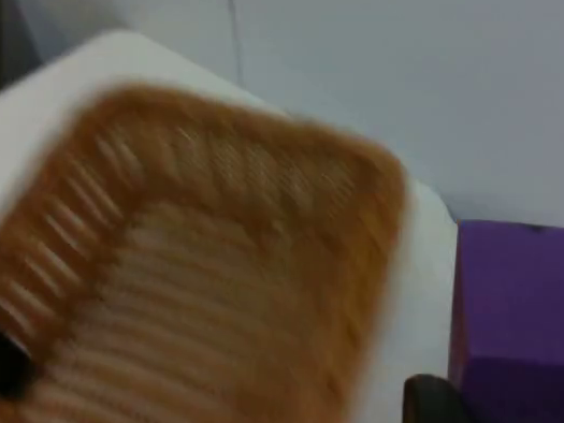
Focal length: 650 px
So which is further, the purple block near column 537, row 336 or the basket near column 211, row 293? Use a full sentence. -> Of the purple block near column 537, row 336 and the basket near column 211, row 293, the more remote from the camera is the basket.
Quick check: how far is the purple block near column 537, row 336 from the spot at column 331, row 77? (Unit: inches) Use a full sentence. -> The distance from the purple block near column 537, row 336 to the spot at column 331, row 77 is 22.5 inches.
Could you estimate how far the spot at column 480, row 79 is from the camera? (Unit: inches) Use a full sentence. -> The spot at column 480, row 79 is at a depth of 21.5 inches.
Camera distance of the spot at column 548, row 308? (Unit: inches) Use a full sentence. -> The estimated depth of the spot at column 548, row 308 from the camera is 4.6 inches.
